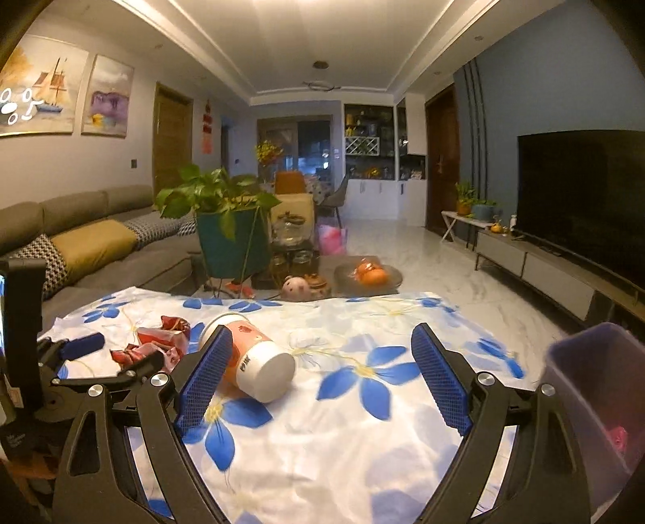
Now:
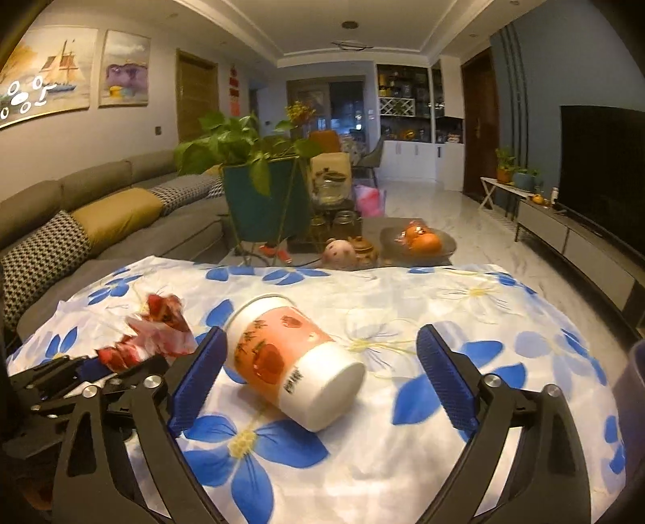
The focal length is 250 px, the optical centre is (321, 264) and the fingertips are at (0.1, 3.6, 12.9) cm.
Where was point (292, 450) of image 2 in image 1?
[248, 416]
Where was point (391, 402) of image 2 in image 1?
[317, 387]
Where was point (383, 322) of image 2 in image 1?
[318, 336]
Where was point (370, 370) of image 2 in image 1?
[303, 367]
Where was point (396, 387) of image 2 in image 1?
[322, 377]
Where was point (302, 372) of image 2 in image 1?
[250, 358]
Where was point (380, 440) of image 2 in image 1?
[308, 409]
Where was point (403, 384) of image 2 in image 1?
[327, 375]
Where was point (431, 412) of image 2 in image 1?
[345, 391]
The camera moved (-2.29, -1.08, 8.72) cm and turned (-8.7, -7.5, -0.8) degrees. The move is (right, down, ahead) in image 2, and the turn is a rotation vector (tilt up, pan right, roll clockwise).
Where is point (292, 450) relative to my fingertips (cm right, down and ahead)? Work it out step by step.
In image 1: (248, 416)
Lens distortion: too large to triangulate
Depth ≈ 12.1 cm
Right of the camera ≈ -1.7 cm
Down from the camera ≈ 11.3 cm
From the fingertips = (right, down, depth) − fingertips = (-1.7, 11.3, 12.1) − (0.1, 3.6, 12.9) = (-1.8, 7.7, -0.8) cm
Between the fingers? no
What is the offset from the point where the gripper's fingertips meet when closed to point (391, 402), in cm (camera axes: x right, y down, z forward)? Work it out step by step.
In image 1: (317, 387)
Lens distortion: too large to triangulate
Depth ≈ 14.4 cm
Right of the camera ≈ 4.7 cm
Down from the camera ≈ 9.2 cm
From the fingertips = (right, down, depth) − fingertips = (4.7, 9.2, 14.4) − (0.1, 3.6, 12.9) = (4.6, 5.6, 1.5) cm
Between the fingers? no
